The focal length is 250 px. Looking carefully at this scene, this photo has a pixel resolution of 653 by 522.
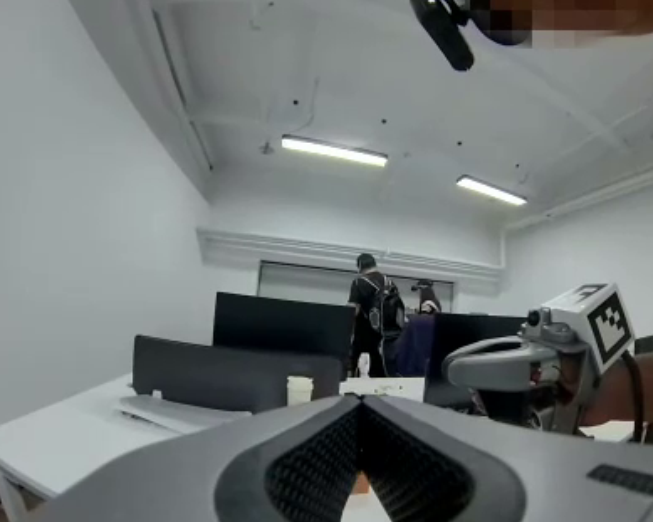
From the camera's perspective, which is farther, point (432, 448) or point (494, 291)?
point (494, 291)

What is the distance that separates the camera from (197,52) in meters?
2.177

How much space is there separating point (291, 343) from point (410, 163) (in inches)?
134.05

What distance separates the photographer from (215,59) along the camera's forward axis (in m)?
2.270

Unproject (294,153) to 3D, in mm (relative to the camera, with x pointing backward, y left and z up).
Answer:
(-3745, 507, 1644)

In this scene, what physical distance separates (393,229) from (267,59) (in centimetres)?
303.9

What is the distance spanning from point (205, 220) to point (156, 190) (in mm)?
1509

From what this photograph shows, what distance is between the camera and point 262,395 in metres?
0.908

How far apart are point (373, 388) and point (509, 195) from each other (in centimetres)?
323.0

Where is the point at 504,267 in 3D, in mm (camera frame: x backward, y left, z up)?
(-3983, -3249, -109)

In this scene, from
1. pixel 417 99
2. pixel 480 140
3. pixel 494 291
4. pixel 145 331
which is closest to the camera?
pixel 145 331

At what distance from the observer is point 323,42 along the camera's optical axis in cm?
201.8

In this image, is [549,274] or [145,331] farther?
[549,274]

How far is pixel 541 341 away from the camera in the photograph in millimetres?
197

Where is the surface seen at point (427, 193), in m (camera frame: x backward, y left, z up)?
(-4.225, -1.777, 1.218)

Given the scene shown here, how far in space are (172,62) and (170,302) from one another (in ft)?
8.730

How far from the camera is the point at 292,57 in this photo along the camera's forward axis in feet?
7.308

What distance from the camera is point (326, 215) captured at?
4125 mm

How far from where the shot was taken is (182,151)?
9.608 feet

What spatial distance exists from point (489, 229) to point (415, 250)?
1.699m

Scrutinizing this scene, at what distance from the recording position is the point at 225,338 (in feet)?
3.503

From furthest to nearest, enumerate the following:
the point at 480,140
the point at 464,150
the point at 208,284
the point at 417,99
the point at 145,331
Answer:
the point at 208,284, the point at 464,150, the point at 480,140, the point at 417,99, the point at 145,331

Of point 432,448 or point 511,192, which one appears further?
point 511,192
